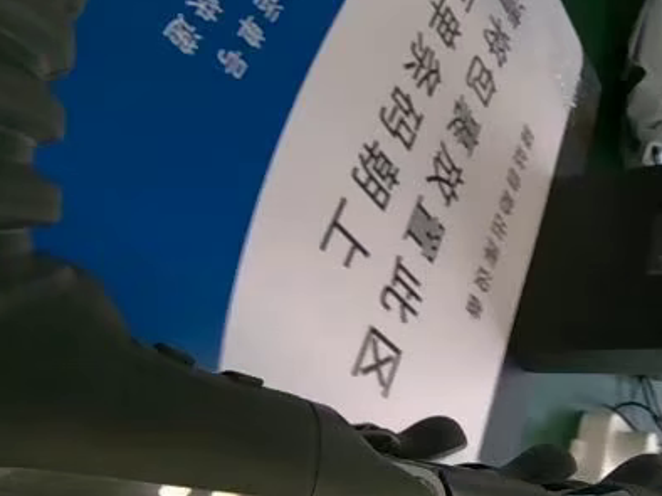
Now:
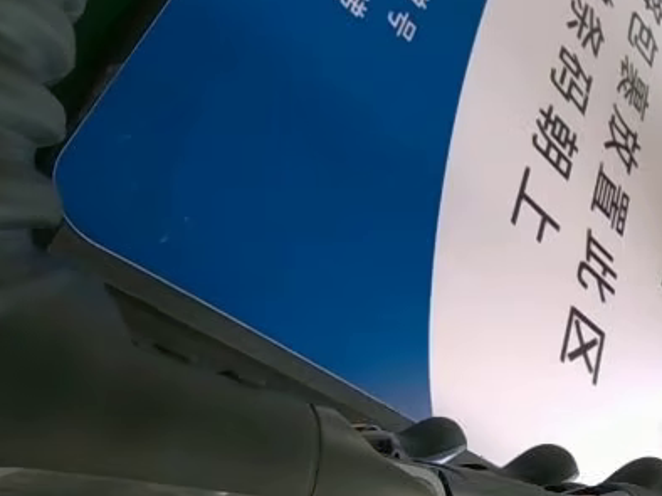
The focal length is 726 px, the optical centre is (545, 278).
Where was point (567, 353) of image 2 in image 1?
[360, 368]
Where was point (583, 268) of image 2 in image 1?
[388, 291]
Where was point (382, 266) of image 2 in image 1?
[181, 285]
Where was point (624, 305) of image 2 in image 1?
[425, 326]
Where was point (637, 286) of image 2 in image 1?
[441, 309]
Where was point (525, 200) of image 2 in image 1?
[337, 229]
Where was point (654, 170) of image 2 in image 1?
[474, 203]
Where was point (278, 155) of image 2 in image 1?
[86, 181]
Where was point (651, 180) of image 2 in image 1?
[469, 213]
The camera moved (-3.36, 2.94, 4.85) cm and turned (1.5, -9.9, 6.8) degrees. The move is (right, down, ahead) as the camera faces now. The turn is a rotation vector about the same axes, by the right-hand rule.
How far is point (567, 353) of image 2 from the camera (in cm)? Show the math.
Match in image 1: (360, 368)
Lens distortion: small
Corrected for the turn = (360, 368) rotated by (-1.5, 9.9, -6.8) degrees = (501, 398)
Shift in x = 501 - 567 = -66 px
Pixels from centre = 501 - 545 = -44 px
Depth = (focal length × move right - pixels from centre × move ahead) / shift = (726 × (-3.36) - (-44) × 4.85) / (-66) = (-2439.36 - (-213.4)) / (-66) = -2225.96 / (-66) = 33.7 cm
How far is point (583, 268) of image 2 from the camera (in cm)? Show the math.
Match in image 1: (388, 291)
Lens distortion: small
Corrected for the turn = (388, 291) rotated by (-1.5, 9.9, -6.8) degrees = (519, 320)
Shift in x = 519 - 583 = -64 px
Pixels from centre = 519 - 545 = -26 px
Depth = (focal length × move right - pixels from centre × move ahead) / shift = (726 × (-3.36) - (-26) × 4.85) / (-64) = (-2439.36 - (-126.1)) / (-64) = -2313.26 / (-64) = 36.1 cm
